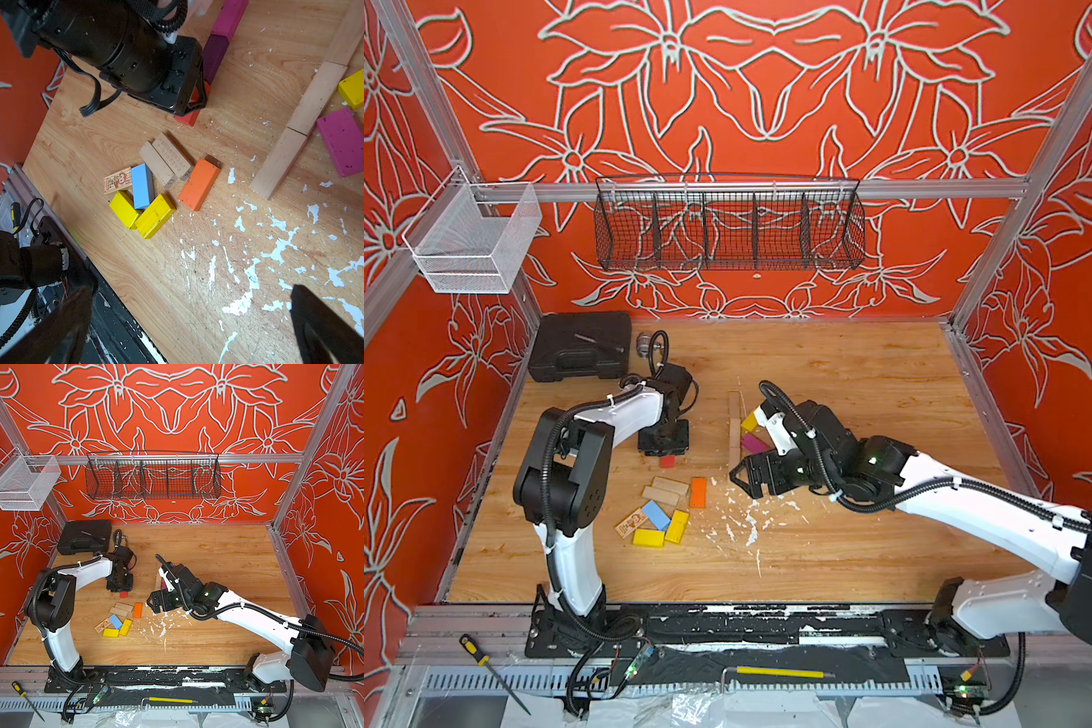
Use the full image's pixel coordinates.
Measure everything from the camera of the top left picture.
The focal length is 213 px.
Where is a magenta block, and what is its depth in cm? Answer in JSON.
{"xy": [346, 141], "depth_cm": 20.8}
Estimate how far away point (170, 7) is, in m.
0.18
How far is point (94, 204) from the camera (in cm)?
37.9
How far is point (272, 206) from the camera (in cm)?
24.2
